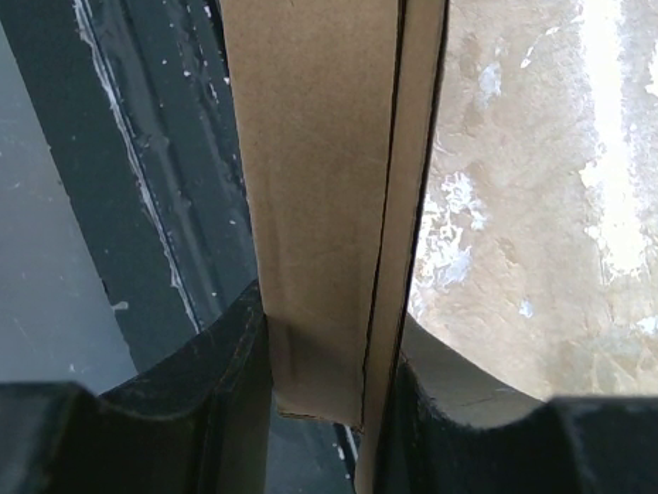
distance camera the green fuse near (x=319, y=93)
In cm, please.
not in frame

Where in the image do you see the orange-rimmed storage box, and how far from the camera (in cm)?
orange-rimmed storage box not found

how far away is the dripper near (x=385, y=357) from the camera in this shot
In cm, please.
dripper not found

Where in the image can you see a thin brown cardboard paper box?
(x=314, y=84)

Which of the spot at pixel (x=0, y=190) and the spot at pixel (x=551, y=217) is at the front, depth-wise?
the spot at pixel (x=551, y=217)

